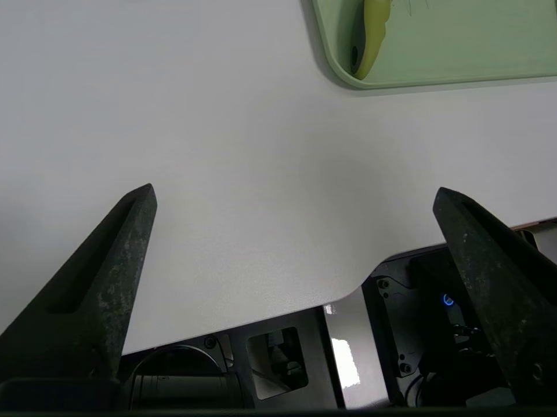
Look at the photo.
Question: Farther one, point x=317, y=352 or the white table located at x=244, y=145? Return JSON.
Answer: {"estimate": "point x=317, y=352"}

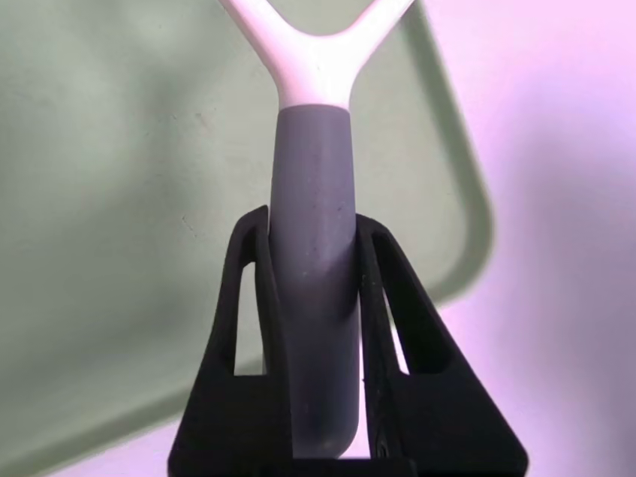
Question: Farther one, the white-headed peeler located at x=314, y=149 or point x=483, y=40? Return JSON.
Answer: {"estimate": "point x=483, y=40"}

